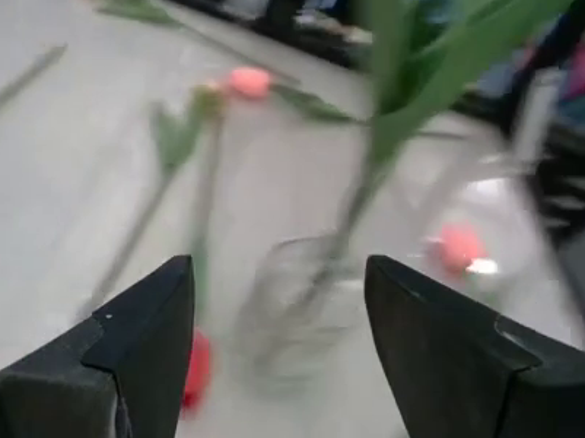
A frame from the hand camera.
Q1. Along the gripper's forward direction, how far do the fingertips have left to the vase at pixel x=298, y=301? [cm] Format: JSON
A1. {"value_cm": 11.1}

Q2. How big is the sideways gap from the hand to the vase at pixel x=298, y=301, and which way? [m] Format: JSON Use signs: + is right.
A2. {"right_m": 0.021}

